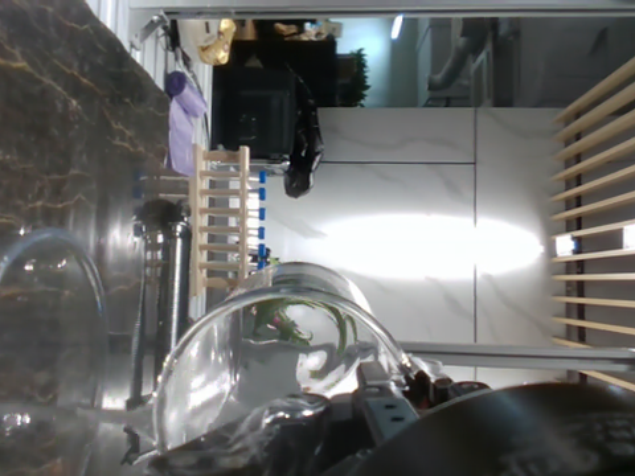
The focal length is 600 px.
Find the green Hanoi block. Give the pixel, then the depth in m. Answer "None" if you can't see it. None
Locate the dark marble table and estimate the distance from the camera (m). Answer "None" if you can't see it. (8, 94), 0.39 m
